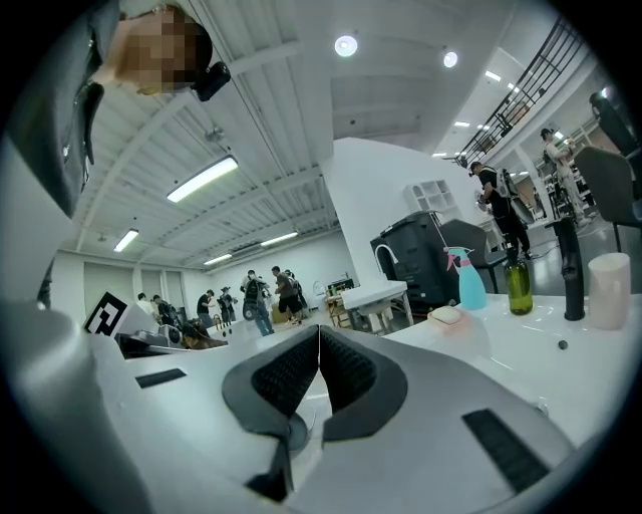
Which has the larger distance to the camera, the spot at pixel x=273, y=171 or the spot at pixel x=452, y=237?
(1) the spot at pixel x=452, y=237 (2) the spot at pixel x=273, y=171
2
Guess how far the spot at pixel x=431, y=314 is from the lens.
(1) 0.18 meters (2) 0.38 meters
2
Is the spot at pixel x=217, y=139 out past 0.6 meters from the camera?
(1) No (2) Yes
2
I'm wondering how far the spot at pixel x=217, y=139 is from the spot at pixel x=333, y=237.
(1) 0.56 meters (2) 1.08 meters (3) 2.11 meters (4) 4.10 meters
4
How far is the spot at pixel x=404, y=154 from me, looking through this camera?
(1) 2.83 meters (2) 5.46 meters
1
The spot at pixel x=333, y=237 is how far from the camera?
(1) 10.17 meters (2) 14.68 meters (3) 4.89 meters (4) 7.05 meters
3
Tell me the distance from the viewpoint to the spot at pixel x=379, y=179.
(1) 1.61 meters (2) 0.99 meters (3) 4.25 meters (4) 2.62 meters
4
